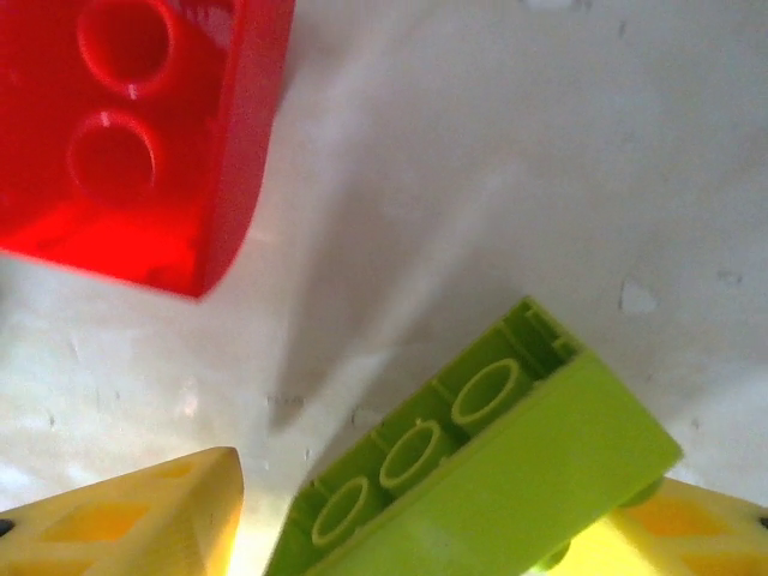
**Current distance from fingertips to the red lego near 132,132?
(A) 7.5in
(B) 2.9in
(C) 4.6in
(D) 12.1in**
B

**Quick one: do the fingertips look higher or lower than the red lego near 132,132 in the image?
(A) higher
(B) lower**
B

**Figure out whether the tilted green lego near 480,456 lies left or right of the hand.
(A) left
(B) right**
B

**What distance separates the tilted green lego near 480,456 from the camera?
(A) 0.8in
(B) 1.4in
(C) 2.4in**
C

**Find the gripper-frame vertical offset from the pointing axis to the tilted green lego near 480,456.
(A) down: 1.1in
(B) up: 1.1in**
B

